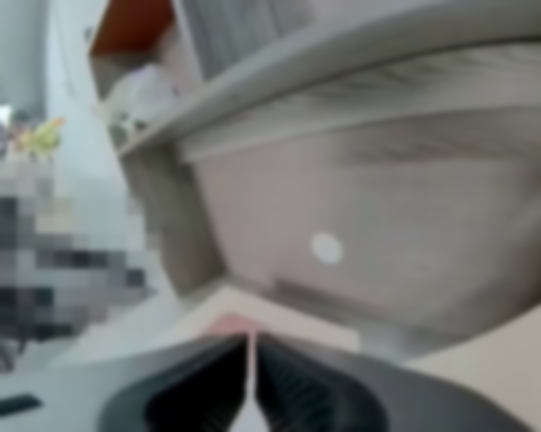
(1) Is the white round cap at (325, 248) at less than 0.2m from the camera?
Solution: no
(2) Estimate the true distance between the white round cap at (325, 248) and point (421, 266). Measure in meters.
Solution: 0.13
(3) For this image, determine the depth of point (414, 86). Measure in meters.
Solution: 0.18
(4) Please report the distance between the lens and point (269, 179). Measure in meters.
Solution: 0.35
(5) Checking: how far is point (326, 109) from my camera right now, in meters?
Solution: 0.24
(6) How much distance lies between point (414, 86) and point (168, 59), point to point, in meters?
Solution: 0.43
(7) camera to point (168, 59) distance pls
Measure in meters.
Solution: 0.38
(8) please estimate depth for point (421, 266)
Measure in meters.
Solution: 0.25
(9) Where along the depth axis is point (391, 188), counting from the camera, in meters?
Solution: 0.24
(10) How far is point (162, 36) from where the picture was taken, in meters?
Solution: 0.36
